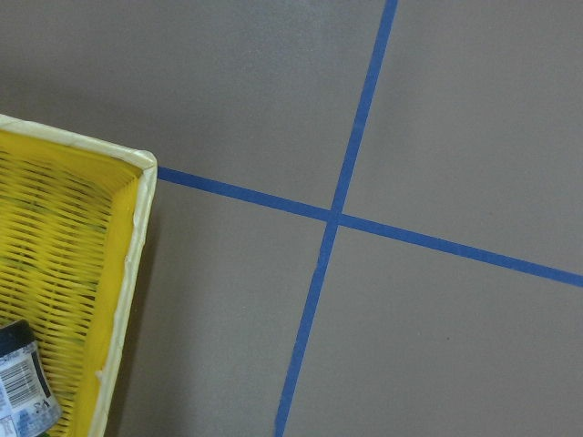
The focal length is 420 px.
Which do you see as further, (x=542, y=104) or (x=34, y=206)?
(x=542, y=104)

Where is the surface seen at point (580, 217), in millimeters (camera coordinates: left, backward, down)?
(-259, -375, 0)

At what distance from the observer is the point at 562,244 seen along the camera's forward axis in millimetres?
375

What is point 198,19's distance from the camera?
13.09 inches

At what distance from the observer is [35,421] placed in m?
0.29

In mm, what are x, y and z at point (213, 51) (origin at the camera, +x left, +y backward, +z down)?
(62, -335, -132)

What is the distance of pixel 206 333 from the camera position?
34.4 cm

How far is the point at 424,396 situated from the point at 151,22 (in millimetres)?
386

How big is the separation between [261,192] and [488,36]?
235 millimetres

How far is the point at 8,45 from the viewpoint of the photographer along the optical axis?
0.32 metres

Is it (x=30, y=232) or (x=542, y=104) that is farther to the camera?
(x=542, y=104)

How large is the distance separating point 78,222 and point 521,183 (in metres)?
0.37

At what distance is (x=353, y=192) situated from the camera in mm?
352

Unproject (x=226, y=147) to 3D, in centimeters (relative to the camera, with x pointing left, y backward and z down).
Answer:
(5.3, -34.0, -5.6)

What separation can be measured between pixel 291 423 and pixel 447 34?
0.35 m

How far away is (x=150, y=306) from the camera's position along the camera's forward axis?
1.106 feet

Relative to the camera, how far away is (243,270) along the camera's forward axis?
345 mm

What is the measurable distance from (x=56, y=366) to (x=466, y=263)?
0.34 m

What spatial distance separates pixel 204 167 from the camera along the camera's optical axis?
33.8 centimetres
